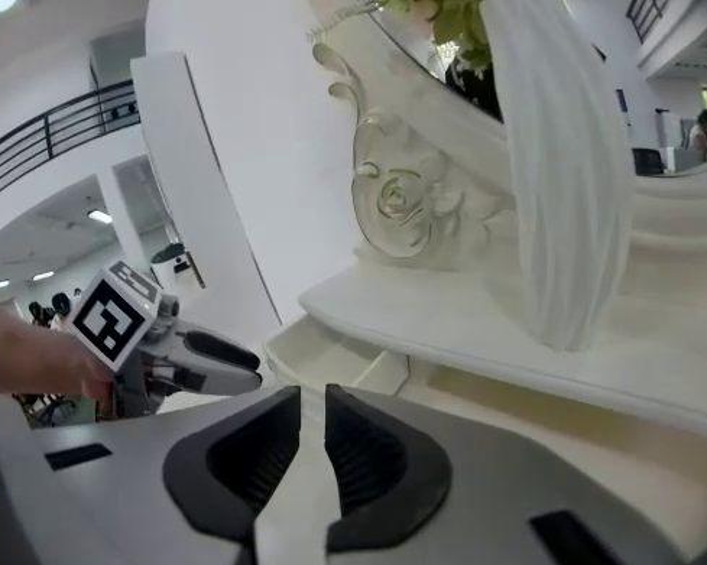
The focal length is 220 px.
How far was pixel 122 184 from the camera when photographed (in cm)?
174.9

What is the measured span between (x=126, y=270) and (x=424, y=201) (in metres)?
0.308

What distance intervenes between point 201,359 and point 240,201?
751 mm

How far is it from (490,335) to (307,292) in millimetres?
228

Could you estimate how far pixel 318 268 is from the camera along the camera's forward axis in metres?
0.540

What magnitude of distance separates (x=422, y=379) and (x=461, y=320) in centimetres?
9.0

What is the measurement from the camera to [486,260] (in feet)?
0.713

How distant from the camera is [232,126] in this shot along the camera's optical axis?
1.721ft

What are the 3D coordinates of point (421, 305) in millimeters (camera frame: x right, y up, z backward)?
(66, -22, -213)

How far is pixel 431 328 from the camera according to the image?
17.7cm

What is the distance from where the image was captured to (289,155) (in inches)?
16.33

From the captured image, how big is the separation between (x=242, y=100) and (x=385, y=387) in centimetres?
70.5

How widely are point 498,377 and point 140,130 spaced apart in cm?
356.6

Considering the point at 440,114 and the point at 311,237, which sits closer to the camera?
the point at 440,114

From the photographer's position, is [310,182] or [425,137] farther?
[310,182]

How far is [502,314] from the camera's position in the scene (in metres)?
0.170

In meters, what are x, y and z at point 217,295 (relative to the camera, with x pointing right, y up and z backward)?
(-0.575, -0.059, -0.813)

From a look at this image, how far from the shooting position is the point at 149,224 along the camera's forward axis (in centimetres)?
248.7

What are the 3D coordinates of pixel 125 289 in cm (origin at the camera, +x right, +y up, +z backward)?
(-17.4, -0.7, -11.3)

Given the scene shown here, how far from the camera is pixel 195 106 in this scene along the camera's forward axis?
0.605 m

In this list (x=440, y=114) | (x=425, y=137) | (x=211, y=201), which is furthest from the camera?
(x=211, y=201)

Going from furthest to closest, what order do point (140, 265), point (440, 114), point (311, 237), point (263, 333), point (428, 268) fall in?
point (140, 265), point (263, 333), point (311, 237), point (428, 268), point (440, 114)

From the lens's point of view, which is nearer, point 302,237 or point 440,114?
point 440,114
